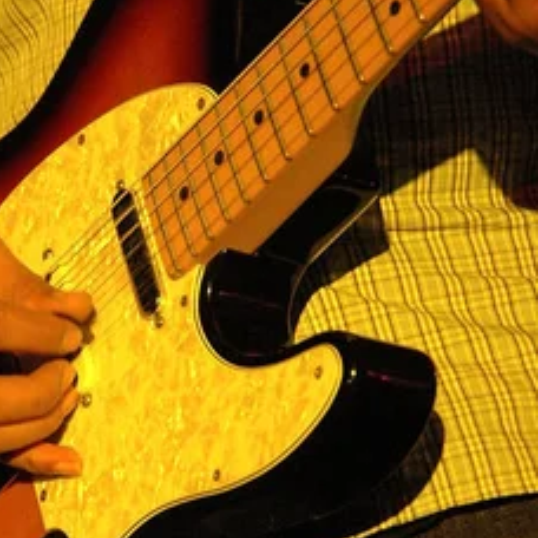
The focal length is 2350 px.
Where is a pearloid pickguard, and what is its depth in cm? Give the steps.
Location: (147, 364)
Edge pixels: (95, 123), (180, 501)
Size in pixels = √((180 − 95)² + (501 − 123)²) = 387 px
True size ≈ 20.6 cm
Depth = focal length × true size / size in pixels = 2350 × 20.6 / 387 = 125.1 cm
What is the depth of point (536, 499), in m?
1.21
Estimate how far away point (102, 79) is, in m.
1.31
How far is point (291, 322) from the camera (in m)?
1.23
